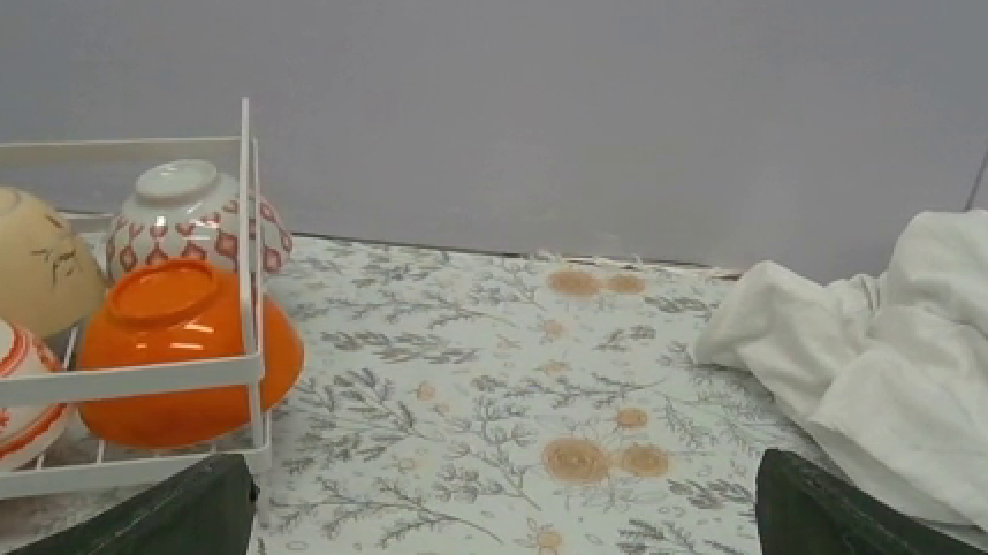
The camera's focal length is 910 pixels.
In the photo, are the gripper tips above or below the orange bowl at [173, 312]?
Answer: below
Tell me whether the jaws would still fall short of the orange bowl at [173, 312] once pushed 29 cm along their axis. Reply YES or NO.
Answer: NO
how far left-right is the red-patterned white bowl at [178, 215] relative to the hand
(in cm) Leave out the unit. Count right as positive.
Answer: -19.3
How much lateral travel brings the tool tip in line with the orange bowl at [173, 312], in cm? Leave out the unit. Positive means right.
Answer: -15.9
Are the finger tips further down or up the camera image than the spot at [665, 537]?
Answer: up
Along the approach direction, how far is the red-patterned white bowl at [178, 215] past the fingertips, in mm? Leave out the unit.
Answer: 320
